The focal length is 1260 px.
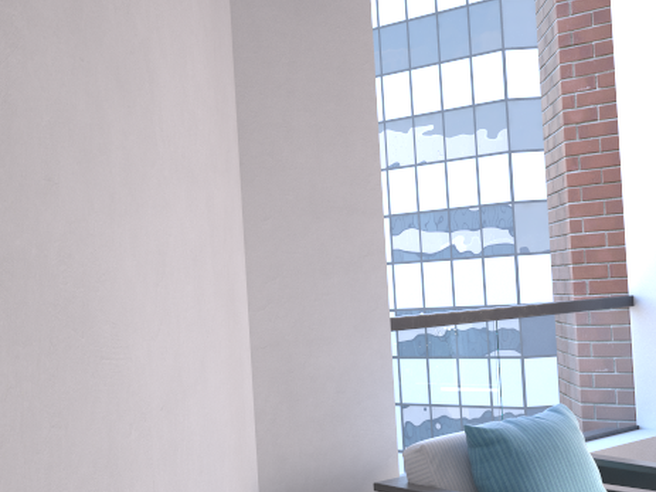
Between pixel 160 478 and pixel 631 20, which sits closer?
pixel 160 478

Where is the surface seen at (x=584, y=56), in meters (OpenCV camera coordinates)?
(1.18, -0.87, 5.75)

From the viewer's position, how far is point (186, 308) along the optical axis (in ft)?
7.38

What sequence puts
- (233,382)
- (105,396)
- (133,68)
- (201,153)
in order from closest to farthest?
(105,396) → (133,68) → (201,153) → (233,382)

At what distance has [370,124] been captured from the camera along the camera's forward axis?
3991mm

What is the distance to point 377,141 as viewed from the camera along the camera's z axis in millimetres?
4010

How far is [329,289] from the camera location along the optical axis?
3.82 metres

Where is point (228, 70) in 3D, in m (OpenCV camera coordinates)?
(-0.27, -0.48, 3.44)

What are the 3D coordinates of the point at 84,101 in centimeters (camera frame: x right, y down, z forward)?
(-28, -17, 146)

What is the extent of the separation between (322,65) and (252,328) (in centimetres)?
85

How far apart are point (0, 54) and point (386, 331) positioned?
294cm

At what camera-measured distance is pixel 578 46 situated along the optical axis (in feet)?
18.9

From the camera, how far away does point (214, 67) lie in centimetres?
305

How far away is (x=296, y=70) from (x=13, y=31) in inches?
104

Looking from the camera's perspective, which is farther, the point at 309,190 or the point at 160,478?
the point at 309,190

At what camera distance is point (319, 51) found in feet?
12.6

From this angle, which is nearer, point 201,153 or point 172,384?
point 172,384

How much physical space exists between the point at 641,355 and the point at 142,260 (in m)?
4.14

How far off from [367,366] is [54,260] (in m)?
2.70

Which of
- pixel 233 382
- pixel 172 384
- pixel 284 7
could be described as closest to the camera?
pixel 172 384

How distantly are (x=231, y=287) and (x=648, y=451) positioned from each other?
9.13 feet

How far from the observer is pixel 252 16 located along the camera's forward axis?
12.1 feet

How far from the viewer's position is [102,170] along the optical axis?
1549 millimetres
